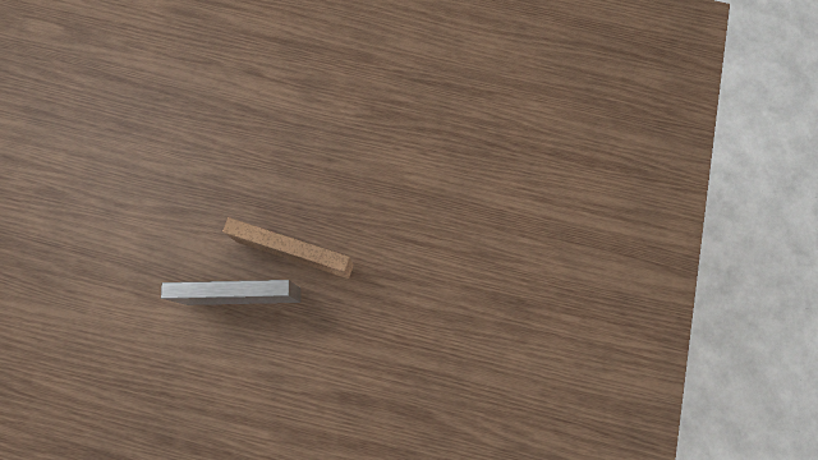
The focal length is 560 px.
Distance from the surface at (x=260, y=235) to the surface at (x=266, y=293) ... 6.6 centimeters
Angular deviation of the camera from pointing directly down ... 13°
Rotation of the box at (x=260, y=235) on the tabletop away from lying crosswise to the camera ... 18°
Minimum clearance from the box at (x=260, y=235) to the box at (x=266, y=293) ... 2.7 centimeters
